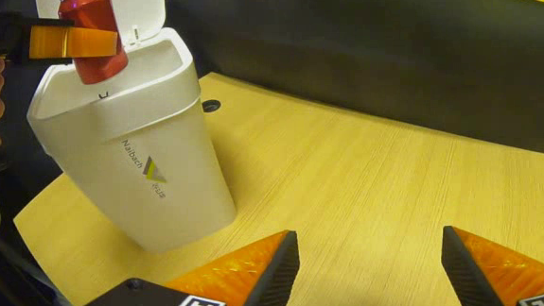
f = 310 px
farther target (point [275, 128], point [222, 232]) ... Point [275, 128].
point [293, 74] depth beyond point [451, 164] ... 5.9 in.
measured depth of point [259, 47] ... 25.1 in.
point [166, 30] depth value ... 16.8 in.
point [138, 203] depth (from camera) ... 14.4 in.
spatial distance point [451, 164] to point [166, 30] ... 22.3 in.
